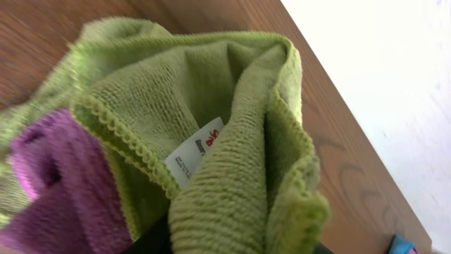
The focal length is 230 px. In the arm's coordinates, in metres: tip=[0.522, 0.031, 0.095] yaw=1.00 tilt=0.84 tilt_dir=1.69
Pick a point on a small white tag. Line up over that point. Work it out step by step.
Small white tag: at (182, 161)
Spot straight below the gripper: (138, 174)
Error right in the image: about -0.013 m (as if seen from straight overhead; perspective puts the point's pixel right of the landing spot)
Error up in the image: about 0.019 m
Image right, in the arm's axes = (cos(yaw), sin(yaw)) = (cos(1.00), sin(1.00)) = (0.540, 0.841)
Image up, in the arm's axes = (-sin(yaw), cos(yaw)) = (-0.841, 0.540)
Move = error right * image right + error up * image up = -0.013 * (0.540, 0.841) + 0.019 * (-0.841, 0.540) = (-0.023, -0.001) m
Goal = tip + move = (0.522, 0.031) + (-0.023, -0.001) = (0.499, 0.030) m
Distance to move = sqrt((-0.023)^2 + (-0.001)^2) = 0.023 m
Lined up before moving (within 0.02 m)? 0.023 >= 0.02, so no
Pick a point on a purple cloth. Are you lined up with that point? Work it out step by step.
Purple cloth: at (63, 180)
Spot straight below the gripper: (138, 174)
Error right in the image: about -0.051 m
Error up in the image: about 0.010 m (as if seen from straight overhead; perspective puts the point's pixel below the landing spot)
Image right, in the arm's axes = (cos(yaw), sin(yaw)) = (cos(1.00), sin(1.00)) = (0.540, 0.841)
Image up, in the arm's axes = (-sin(yaw), cos(yaw)) = (-0.841, 0.540)
Move = error right * image right + error up * image up = -0.051 * (0.540, 0.841) + 0.010 * (-0.841, 0.540) = (-0.036, -0.037) m
Goal = tip + move = (0.522, 0.031) + (-0.036, -0.037) = (0.486, -0.006) m
Distance to move = sqrt((-0.036)^2 + (-0.037)^2) = 0.052 m
Lined up (within 0.02 m)? 0.052 >= 0.02, so no
